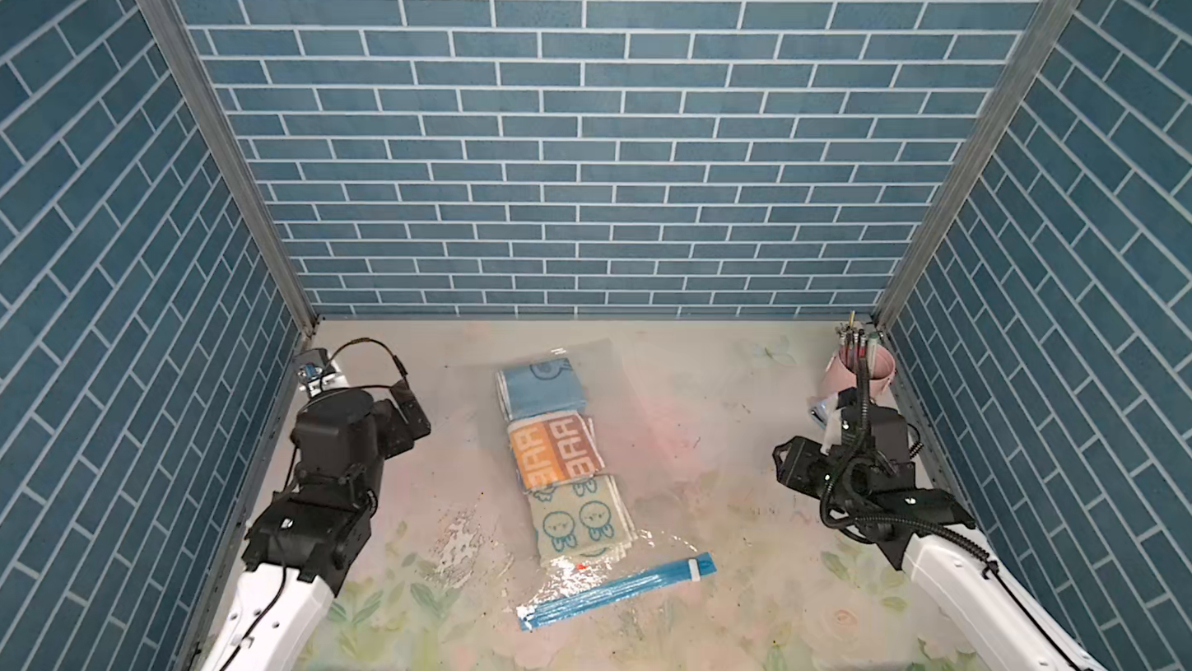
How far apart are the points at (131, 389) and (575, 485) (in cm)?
61.7
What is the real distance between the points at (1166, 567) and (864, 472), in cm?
37.2
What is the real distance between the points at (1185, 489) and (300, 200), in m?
1.29
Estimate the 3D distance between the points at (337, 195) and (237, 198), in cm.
16.3
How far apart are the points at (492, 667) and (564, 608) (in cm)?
12.3
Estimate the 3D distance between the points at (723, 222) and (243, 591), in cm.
92.7
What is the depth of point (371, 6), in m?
0.82
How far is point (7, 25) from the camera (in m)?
0.61
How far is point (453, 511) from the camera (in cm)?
96.4
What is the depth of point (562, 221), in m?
1.09
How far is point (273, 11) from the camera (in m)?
0.83
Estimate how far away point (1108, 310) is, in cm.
74.9
